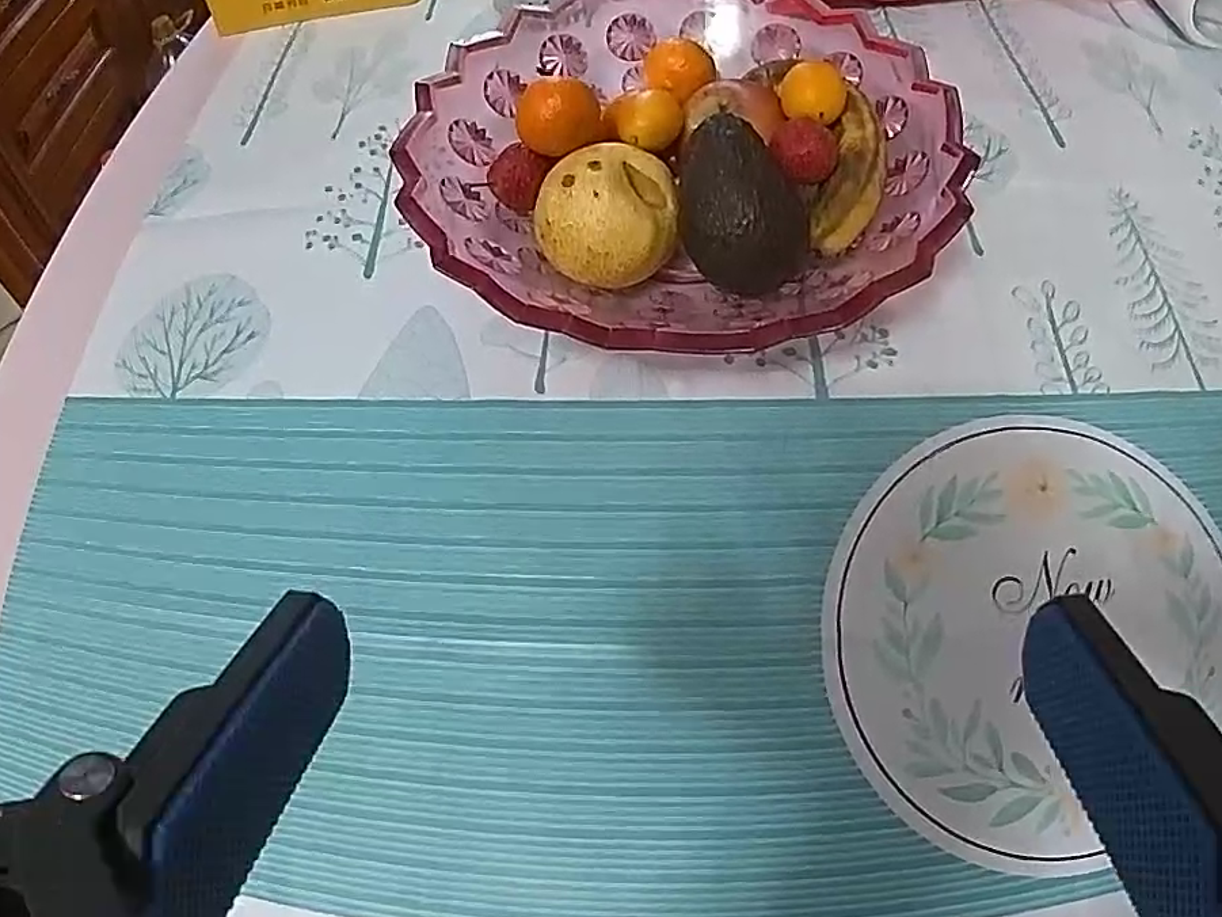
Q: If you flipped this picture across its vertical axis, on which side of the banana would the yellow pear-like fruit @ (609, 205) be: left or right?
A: Right
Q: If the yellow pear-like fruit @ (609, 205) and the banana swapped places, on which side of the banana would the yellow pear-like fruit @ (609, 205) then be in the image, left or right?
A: Right
